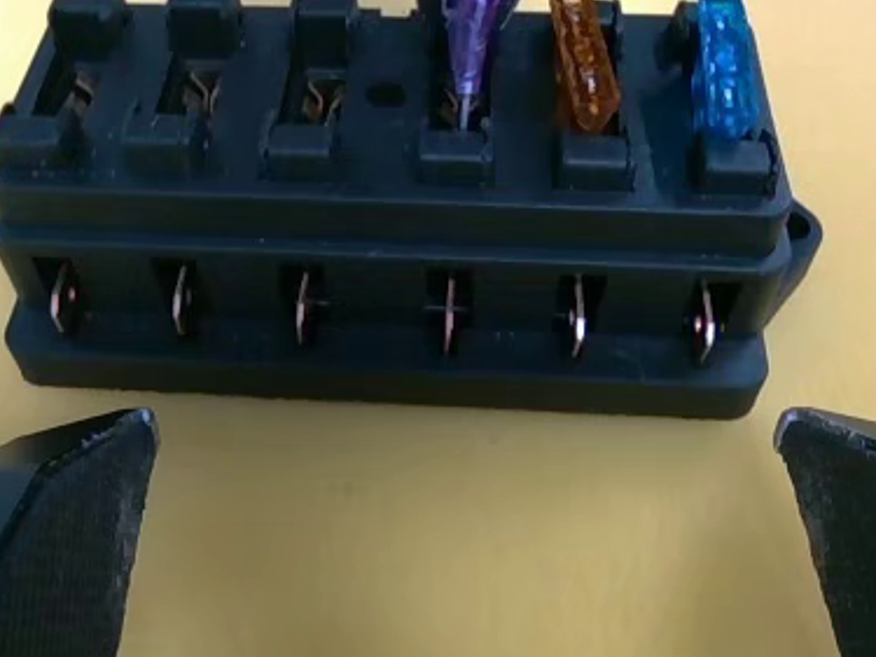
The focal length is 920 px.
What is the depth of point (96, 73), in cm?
11.4
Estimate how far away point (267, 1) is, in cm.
16.6
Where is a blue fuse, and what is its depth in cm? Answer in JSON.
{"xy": [722, 83], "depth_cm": 9.8}
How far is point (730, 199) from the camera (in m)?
0.096
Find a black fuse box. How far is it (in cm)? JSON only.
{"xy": [239, 204], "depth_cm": 10.1}
